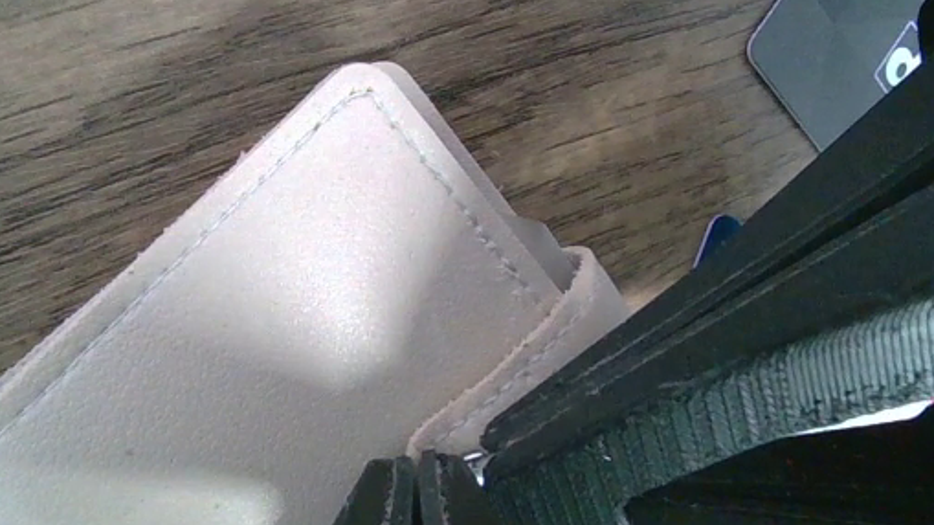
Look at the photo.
[request] need the TCP aimed at the grey card, camera frame up or down?
[reply] Up.
[request] left/right distance from the fingertips to the grey card
[reply] Right 3.2 in.
[request] remaining TCP advance to the grey card?
[reply] Approximately 2.7 in.
